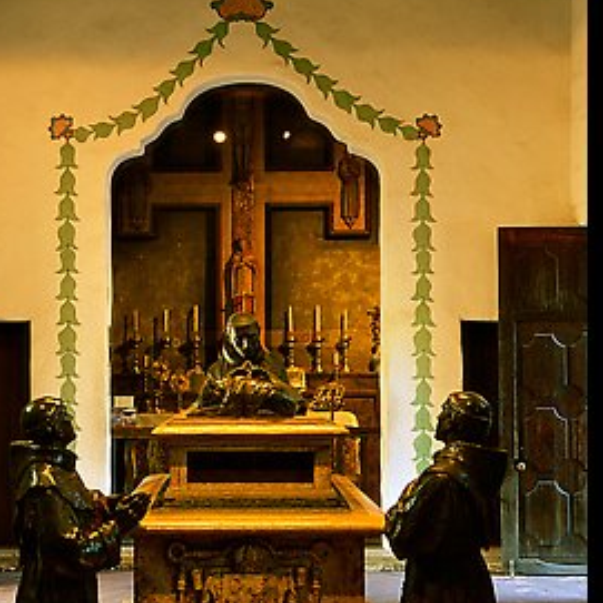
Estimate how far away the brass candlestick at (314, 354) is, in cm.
967.2
